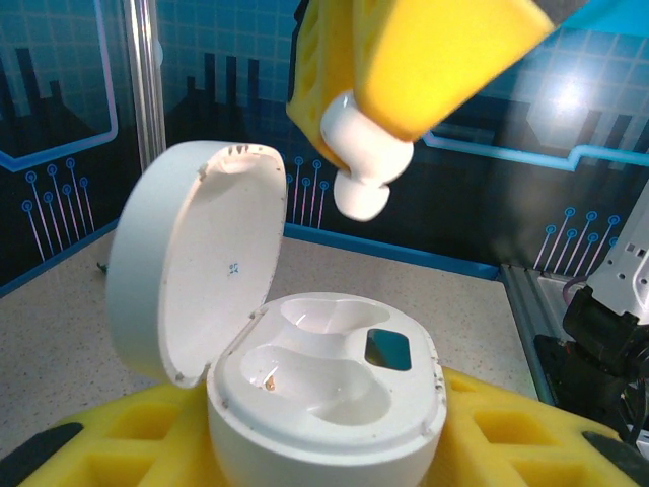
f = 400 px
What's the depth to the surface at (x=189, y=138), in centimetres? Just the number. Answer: 79.7
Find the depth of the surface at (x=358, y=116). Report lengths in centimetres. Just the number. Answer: 7.8
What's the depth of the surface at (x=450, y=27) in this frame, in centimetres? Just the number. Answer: 7.3
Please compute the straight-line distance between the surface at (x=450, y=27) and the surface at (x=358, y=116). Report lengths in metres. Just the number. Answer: 0.023
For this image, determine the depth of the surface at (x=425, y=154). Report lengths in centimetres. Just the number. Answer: 70.3
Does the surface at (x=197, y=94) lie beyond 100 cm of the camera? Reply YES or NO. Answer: NO
